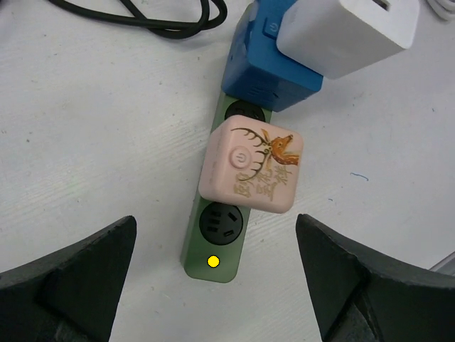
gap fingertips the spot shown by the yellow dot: 10 cm
